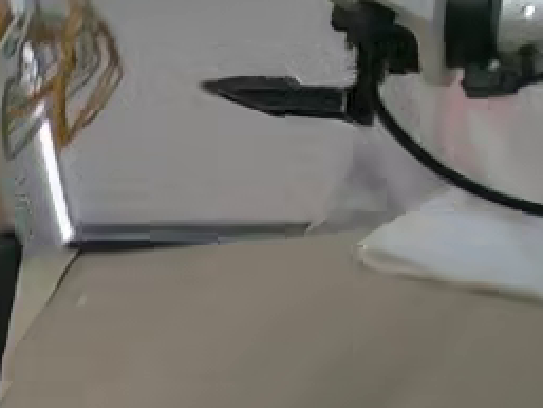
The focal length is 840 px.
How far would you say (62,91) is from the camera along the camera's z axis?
0.732 meters

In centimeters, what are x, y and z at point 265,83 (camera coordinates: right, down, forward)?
(-0.4, -6.7, 46.2)

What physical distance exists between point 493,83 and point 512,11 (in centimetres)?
3.4

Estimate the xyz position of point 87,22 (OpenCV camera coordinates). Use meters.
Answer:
(-0.185, -0.182, 0.825)

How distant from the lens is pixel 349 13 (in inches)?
14.20

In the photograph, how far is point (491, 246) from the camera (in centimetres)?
67.3

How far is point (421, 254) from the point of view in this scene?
2.236 feet

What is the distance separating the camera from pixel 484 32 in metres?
0.363

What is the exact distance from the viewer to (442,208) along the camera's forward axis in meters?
0.729

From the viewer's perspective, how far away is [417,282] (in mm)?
639

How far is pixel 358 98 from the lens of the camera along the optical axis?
401 millimetres

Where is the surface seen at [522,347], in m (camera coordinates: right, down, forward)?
(0.155, 0.090, 0.525)

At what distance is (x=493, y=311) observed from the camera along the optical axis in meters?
0.577
